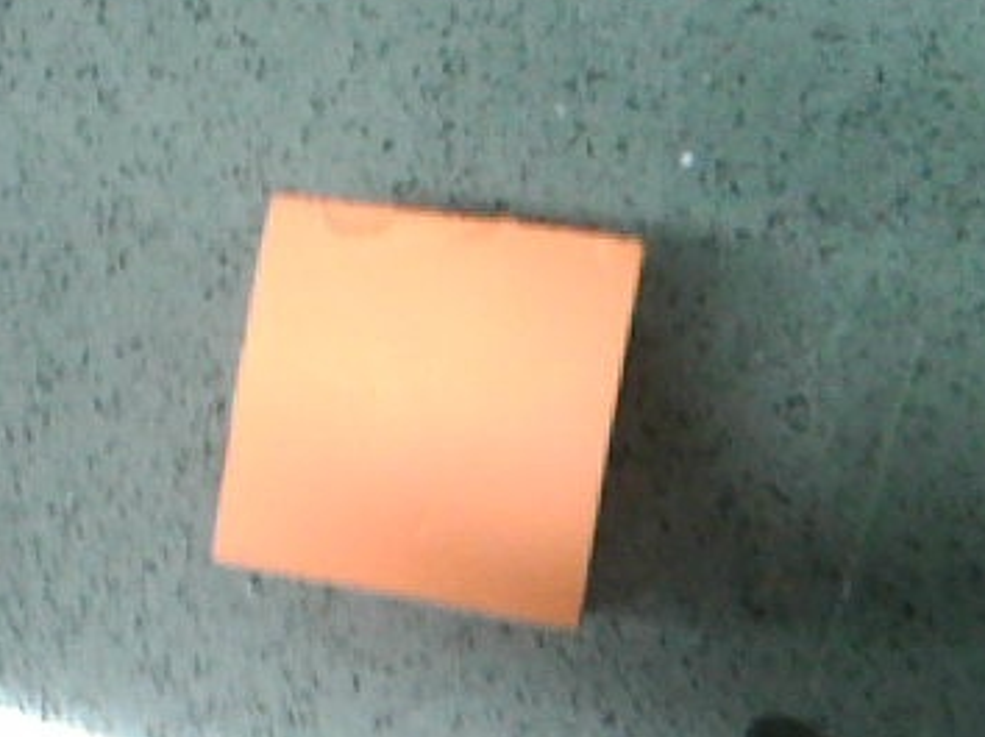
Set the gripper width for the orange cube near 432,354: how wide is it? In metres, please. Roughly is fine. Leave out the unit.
0.06
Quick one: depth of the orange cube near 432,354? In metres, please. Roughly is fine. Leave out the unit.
0.21
